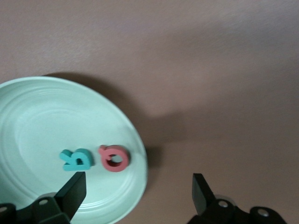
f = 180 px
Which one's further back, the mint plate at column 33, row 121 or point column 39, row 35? The mint plate at column 33, row 121, it's more distant.
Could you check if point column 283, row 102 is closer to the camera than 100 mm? No.
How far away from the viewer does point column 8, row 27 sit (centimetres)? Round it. Point column 8, row 27 sits about 18 cm away.
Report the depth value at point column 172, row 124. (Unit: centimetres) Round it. Close to 21 cm.
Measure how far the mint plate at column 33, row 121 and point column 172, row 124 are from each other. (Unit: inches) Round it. The distance is about 6 in.
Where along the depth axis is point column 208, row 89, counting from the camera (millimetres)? About 192 mm.
